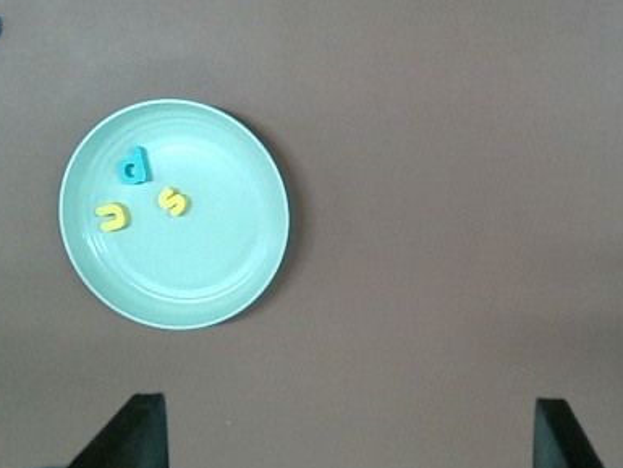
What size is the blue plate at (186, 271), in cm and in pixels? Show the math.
Physical span ≈ 19.8 cm
Edge pixels: (60, 214), (288, 214)
Span in pixels = 288 − 60 = 228 px
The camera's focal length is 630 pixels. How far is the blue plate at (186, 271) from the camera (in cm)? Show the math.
Distance = focal length × physical span / span in pixels = 630 × 19.8 / 228 = 54.7 cm
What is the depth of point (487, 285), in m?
0.556
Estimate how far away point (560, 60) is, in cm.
53.6
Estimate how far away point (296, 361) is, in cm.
56.8
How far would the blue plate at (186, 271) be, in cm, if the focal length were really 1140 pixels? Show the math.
Distance = focal length × physical span / span in pixels = 1140 × 19.8 / 228 = 99.0 cm
